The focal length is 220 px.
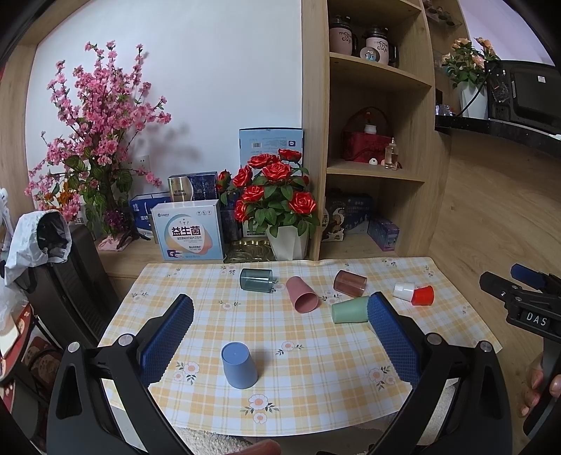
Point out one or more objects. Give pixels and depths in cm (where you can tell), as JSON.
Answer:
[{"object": "blue cup", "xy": [239, 365], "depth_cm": 31.6}, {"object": "checked tablecloth", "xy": [316, 368], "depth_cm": 39.8}, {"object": "bag", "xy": [42, 245]}]

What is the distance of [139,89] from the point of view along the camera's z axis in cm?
70.0

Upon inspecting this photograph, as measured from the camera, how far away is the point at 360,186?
97.9 cm

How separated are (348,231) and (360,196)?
17.9cm

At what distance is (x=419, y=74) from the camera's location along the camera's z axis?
1.677 ft

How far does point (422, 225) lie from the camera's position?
2.350 feet

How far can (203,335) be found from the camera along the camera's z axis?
47.1 cm

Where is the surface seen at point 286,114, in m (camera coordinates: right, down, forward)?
(0.035, -0.512, 0.837)

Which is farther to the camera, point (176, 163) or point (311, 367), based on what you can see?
point (176, 163)

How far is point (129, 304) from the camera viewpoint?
528 millimetres

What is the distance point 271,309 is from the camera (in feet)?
1.851

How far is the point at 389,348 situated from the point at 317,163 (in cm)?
61.6

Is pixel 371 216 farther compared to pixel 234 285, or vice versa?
pixel 371 216

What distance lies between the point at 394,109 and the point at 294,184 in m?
0.633

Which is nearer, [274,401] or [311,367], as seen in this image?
[274,401]

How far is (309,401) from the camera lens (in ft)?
1.065

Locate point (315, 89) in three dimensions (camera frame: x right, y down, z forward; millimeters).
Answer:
(117, -456, 572)

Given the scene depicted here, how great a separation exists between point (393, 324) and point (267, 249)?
820mm
